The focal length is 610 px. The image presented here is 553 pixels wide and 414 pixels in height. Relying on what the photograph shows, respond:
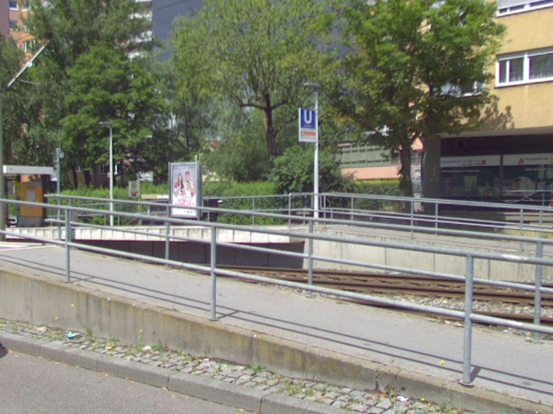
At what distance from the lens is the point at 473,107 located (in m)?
25.1

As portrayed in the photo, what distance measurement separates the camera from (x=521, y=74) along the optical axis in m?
26.0

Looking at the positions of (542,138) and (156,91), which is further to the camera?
(156,91)

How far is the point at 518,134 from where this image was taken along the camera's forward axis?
28575 mm

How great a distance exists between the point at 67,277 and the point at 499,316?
573cm

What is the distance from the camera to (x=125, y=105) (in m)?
47.7

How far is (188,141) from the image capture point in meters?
61.0

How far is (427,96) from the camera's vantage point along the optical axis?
22486 mm

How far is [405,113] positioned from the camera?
2589 cm

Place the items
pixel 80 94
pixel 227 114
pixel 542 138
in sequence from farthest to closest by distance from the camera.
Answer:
1. pixel 80 94
2. pixel 227 114
3. pixel 542 138

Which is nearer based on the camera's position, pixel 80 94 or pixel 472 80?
pixel 472 80

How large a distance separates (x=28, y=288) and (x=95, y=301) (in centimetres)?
137

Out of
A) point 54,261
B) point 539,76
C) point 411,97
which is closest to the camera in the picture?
point 54,261

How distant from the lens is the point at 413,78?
25348mm

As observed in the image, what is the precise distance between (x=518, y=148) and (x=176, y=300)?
2564 cm

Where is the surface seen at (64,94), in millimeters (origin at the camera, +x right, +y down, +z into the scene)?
(-18380, -9428, 51492)

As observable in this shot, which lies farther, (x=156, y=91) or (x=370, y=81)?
(x=156, y=91)

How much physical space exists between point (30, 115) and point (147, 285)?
2249 inches

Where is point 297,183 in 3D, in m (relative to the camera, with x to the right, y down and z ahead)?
(0.92, -1.05, 29.39)

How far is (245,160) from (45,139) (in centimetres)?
1660

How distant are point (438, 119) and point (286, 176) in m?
7.85

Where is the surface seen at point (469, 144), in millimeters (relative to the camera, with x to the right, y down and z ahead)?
(9042, -2908, 30461)

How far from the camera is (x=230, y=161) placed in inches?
1834
